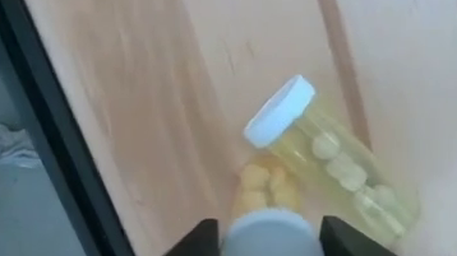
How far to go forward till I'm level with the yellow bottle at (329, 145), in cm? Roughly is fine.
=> About 5cm along the axis.
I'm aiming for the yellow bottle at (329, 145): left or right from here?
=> Right, judging by the image.
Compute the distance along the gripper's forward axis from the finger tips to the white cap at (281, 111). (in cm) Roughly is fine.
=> Approx. 3cm.
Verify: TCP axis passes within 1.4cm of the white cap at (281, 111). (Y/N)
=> N
